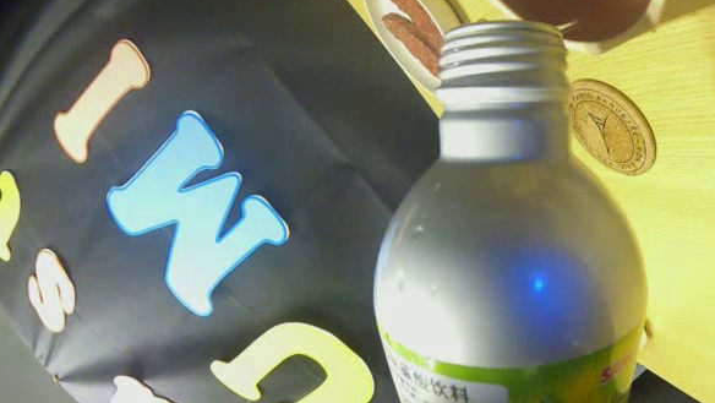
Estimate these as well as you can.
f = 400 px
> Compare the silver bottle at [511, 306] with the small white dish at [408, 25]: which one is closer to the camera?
silver bottle
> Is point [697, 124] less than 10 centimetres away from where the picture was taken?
no
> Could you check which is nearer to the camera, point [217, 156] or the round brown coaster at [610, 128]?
round brown coaster at [610, 128]
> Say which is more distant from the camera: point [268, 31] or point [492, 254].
point [268, 31]
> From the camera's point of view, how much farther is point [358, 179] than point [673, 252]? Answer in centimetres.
44.7
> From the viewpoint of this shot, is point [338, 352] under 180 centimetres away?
yes
